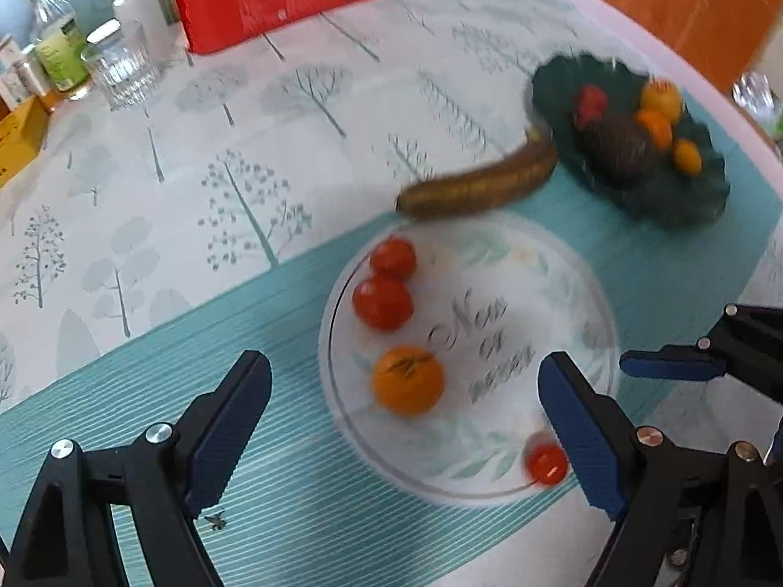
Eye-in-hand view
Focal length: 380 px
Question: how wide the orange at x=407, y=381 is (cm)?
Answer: approx. 3.9 cm

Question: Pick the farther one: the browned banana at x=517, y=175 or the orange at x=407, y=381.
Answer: the browned banana

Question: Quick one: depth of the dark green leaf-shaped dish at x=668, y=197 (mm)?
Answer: approx. 287 mm

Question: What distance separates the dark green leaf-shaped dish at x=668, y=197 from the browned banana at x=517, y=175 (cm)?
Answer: approx. 16.9 cm

